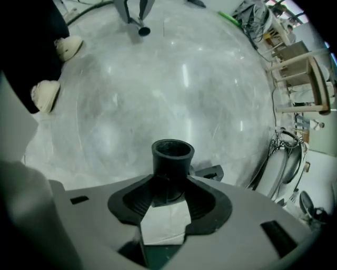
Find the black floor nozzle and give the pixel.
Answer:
[173, 155]

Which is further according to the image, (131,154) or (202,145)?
(202,145)

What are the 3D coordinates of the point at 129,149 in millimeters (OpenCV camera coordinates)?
(-91, 33, 172)

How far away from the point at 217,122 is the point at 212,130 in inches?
0.99

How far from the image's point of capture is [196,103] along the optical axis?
0.605ft

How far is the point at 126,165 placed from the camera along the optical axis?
0.571ft

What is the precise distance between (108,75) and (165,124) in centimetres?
19.6

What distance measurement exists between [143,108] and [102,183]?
24.2cm

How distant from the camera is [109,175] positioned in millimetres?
169

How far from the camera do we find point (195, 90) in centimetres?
18.1

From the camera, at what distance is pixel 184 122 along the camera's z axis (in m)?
0.185

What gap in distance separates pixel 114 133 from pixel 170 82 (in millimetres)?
179

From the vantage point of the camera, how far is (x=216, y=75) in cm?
18.5

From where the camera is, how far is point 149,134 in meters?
0.175

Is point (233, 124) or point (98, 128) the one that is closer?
point (98, 128)

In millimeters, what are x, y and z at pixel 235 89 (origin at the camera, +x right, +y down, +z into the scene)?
(221, -152, 200)

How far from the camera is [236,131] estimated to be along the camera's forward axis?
21.5 cm
